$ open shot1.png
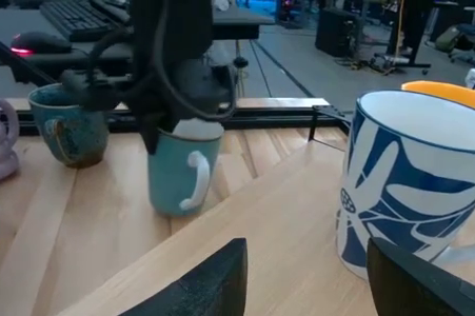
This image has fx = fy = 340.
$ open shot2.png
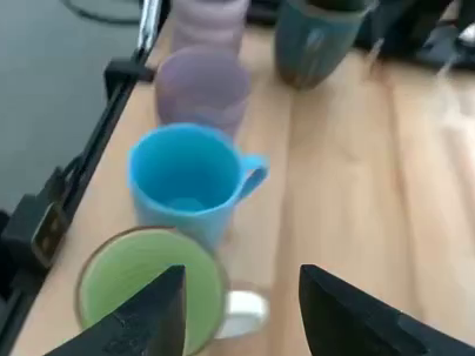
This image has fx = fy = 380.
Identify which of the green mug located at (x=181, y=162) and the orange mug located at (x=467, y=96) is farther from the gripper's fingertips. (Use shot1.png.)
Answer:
The green mug.
